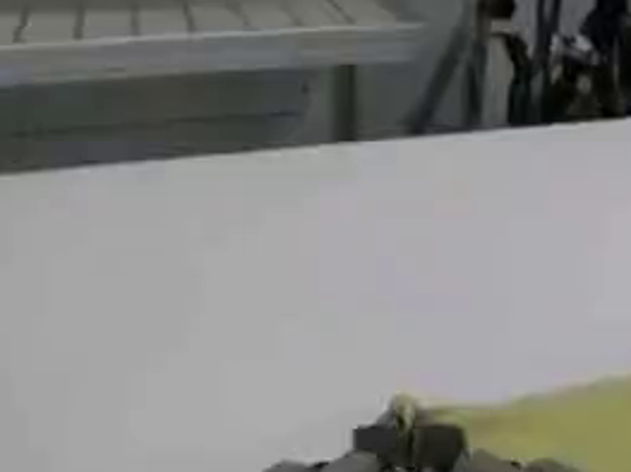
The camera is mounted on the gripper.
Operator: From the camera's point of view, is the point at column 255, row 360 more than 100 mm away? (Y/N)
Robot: Y
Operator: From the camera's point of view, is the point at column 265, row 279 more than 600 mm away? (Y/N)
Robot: N
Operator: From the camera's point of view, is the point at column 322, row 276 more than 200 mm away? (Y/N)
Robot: Y
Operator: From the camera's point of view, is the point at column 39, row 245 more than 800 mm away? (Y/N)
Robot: N
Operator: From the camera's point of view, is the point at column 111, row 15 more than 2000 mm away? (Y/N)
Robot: N
